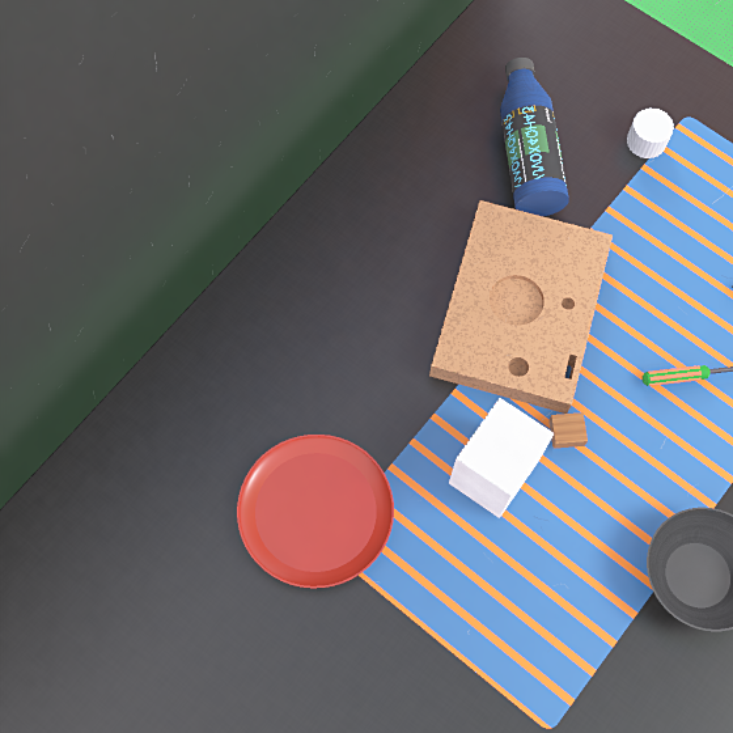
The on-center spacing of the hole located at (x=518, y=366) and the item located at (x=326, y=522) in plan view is 23.5 cm.
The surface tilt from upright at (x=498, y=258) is 90 degrees.
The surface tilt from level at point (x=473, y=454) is 0 degrees.
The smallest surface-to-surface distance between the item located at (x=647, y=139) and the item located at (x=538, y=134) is 8.0 cm.
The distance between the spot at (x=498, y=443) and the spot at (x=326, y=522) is 18.0 cm.
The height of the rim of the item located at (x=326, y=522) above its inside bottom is 0.8 cm.
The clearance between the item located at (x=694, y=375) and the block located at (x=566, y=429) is 7.1 cm.
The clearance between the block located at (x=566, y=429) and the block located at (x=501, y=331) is 0.5 cm.
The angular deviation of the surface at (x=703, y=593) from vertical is 90 degrees.
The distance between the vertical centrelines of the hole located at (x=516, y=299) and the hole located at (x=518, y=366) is 7.0 cm.
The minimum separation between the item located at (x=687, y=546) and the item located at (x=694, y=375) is 13.3 cm.
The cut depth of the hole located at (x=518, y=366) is 1.5 cm.
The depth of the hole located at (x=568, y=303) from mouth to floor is 1.1 cm.
